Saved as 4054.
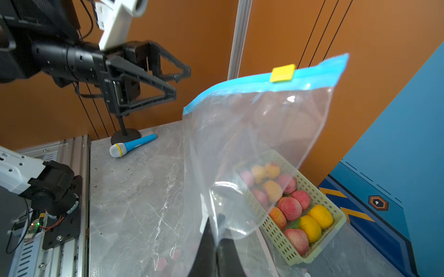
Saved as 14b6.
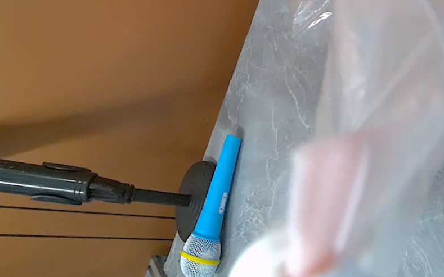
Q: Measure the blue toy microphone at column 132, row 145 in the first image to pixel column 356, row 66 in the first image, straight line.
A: 0.782 m.
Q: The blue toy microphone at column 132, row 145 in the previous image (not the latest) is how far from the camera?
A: 0.623 m.
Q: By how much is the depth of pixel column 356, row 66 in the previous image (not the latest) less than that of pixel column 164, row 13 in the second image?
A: 0.152 m.
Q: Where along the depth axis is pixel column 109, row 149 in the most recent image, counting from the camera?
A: 0.626 m.
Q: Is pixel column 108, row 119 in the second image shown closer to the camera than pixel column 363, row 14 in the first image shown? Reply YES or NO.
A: NO.
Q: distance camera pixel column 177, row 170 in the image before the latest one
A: 0.594 m.
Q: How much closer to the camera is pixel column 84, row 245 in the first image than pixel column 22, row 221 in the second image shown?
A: 0.213 m.
